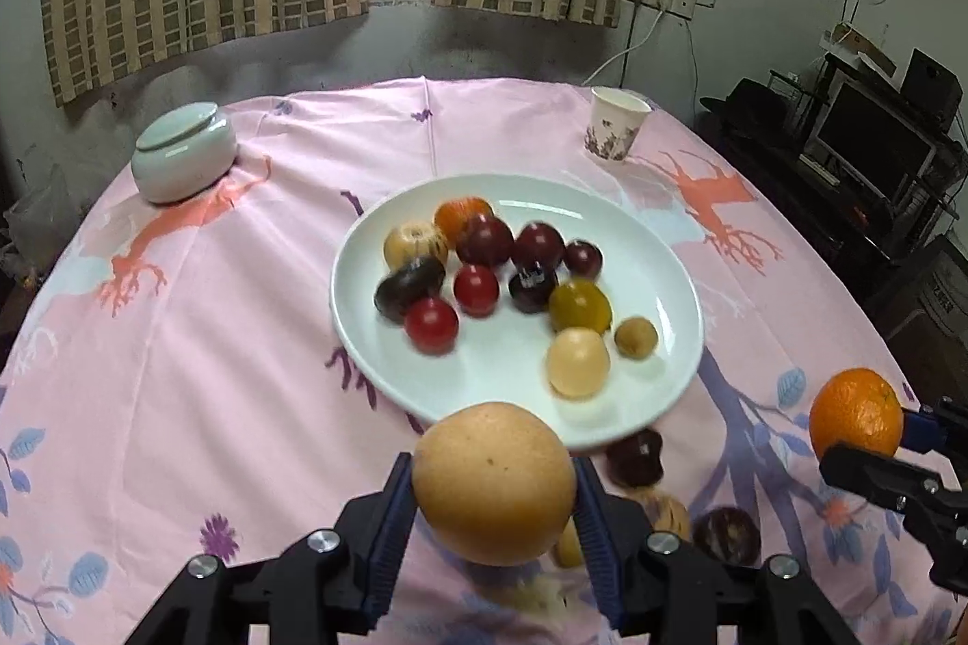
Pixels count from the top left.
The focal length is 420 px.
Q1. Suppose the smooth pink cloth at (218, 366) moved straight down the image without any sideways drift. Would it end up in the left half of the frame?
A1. yes

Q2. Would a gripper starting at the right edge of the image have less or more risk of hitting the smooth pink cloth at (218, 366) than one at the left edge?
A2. less

